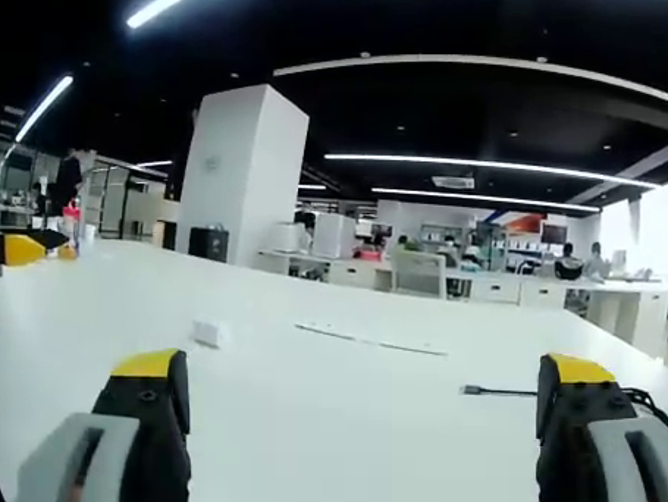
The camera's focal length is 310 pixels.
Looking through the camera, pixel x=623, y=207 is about 401.4 cm away.
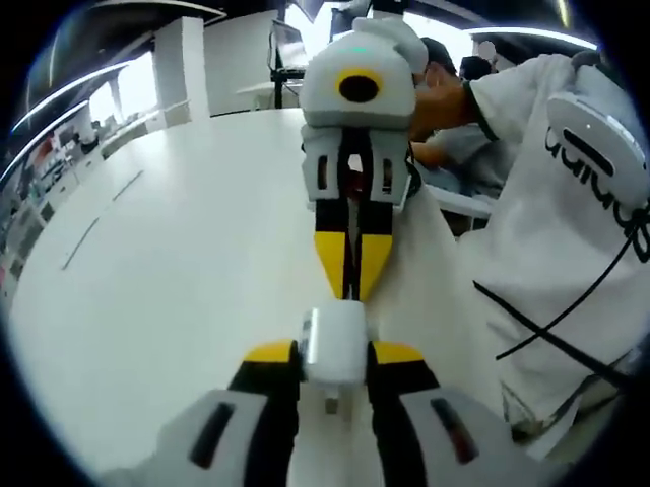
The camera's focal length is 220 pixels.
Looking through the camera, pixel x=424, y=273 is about 17.5 cm away.
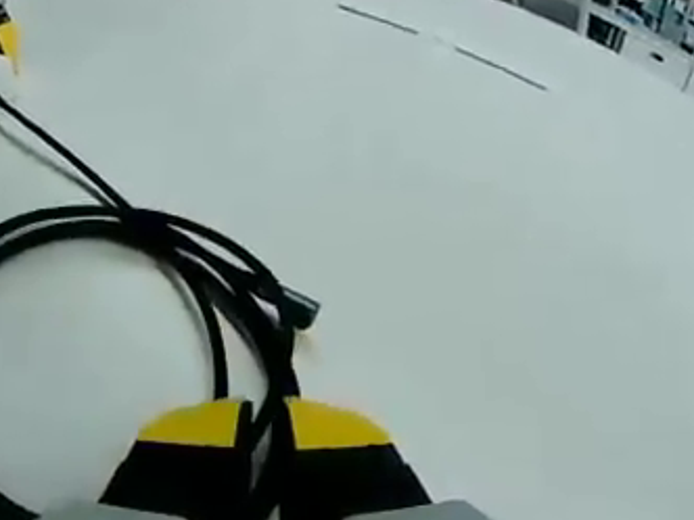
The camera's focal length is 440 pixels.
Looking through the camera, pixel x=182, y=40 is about 35.9 cm away.
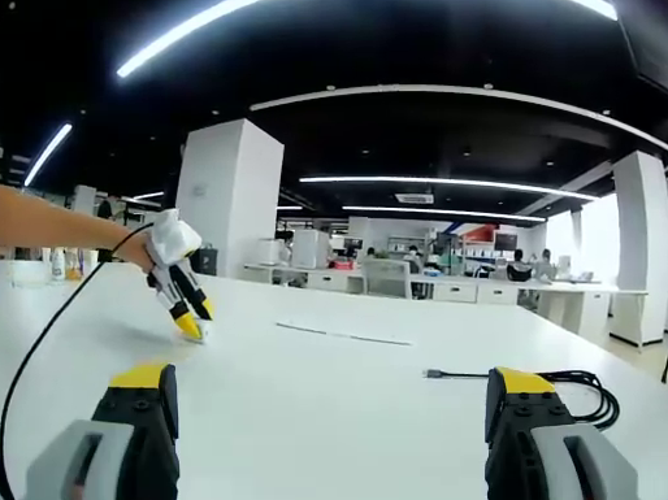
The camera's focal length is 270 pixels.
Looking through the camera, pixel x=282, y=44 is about 198.5 cm away.
